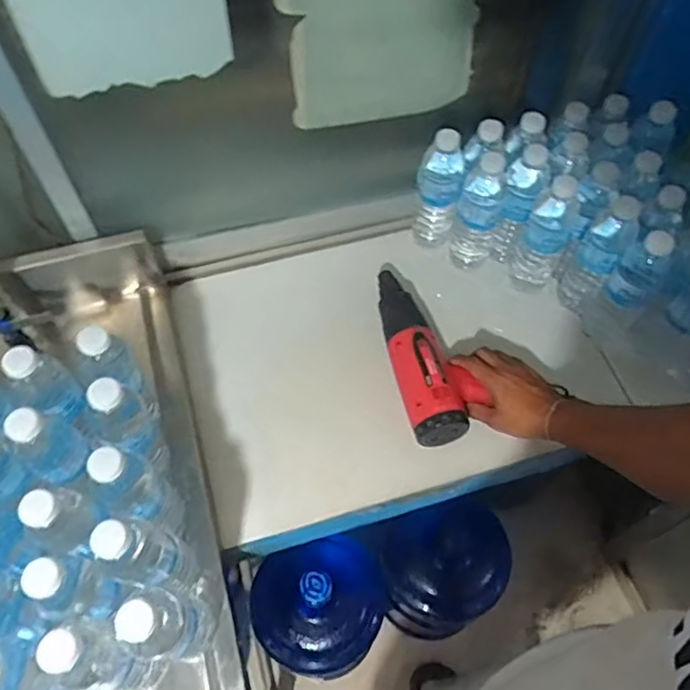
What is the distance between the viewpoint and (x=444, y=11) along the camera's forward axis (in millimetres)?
700

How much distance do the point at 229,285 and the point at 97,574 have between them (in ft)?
1.581

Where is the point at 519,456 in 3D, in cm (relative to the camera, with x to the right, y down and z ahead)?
(22.2, 14.2, 78.8)

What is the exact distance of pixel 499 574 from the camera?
1279 mm

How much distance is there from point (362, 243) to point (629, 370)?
0.436 meters

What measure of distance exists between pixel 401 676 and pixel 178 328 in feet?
3.226

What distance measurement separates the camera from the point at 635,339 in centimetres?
83.2

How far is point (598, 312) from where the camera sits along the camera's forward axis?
0.822 metres

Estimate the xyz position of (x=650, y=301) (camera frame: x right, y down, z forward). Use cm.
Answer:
(38.8, -5.5, 78.7)

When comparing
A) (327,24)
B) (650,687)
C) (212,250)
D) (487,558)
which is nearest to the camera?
(650,687)

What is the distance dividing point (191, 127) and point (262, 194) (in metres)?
0.143

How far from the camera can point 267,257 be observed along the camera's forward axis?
38.34 inches

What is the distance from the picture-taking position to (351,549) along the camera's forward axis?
1.117 metres

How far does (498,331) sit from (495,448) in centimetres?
22.6

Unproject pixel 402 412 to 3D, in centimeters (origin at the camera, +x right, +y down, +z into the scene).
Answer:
(7.8, 9.0, 83.1)

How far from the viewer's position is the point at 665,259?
2.515 ft

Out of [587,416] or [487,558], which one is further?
[487,558]

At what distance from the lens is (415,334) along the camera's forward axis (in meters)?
0.826

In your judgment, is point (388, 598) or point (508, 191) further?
point (388, 598)

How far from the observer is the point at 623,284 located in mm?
792

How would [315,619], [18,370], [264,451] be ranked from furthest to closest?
[315,619] → [264,451] → [18,370]

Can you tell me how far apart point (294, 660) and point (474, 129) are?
3.110ft

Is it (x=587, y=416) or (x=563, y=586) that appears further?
(x=563, y=586)
